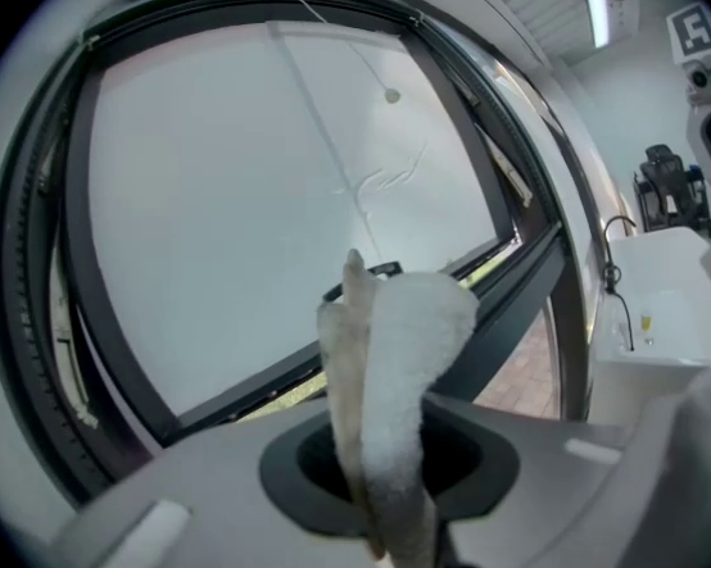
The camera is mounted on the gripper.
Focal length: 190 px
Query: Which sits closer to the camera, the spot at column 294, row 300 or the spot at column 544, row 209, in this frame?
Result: The spot at column 294, row 300.
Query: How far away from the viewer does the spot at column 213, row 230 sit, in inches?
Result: Around 8 in.
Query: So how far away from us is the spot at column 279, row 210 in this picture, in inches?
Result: Around 9 in.
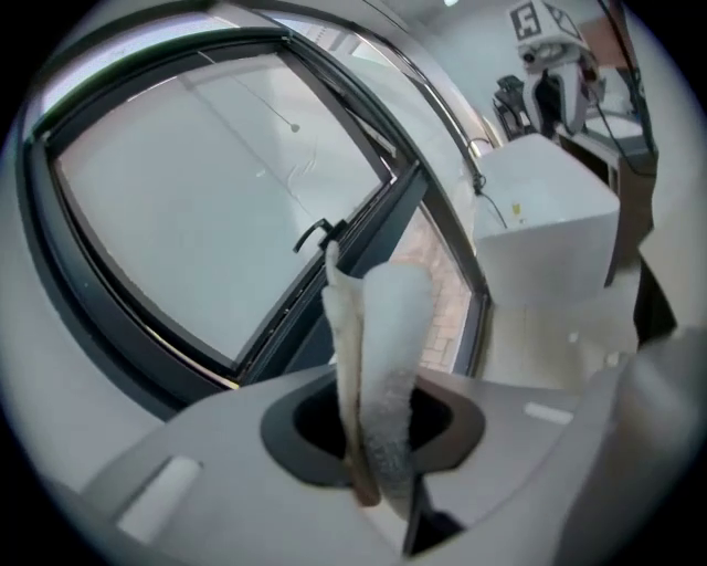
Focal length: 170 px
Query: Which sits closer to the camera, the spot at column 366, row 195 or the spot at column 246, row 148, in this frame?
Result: The spot at column 246, row 148.
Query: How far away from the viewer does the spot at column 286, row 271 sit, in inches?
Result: Around 14 in.
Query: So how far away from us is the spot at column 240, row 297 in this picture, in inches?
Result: Around 11 in.
